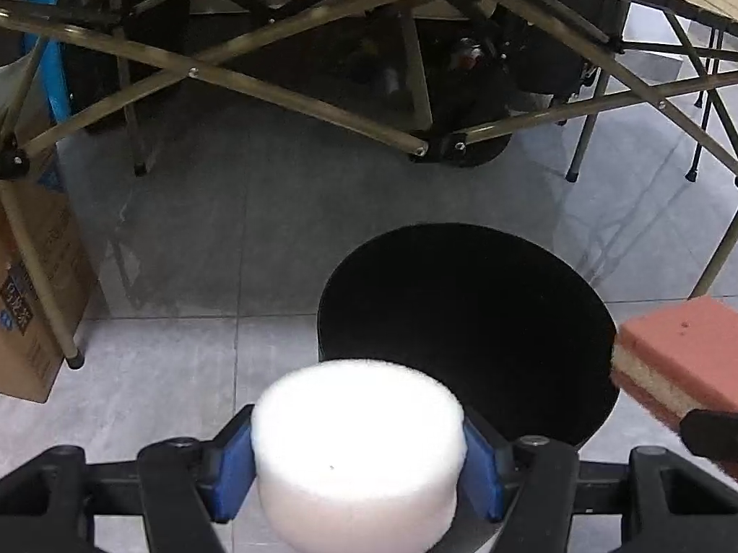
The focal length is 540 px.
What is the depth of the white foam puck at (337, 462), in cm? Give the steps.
True size ≈ 4.8 cm
Endpoints: (255, 462), (463, 462)
Size in pixels = 463 - 255 = 208 px
Depth = focal length · true size / size in pixels = 540 · 4.8 / 208 = 12.5 cm
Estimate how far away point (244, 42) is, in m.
0.371
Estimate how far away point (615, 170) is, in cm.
105.5
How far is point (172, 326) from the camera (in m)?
0.681
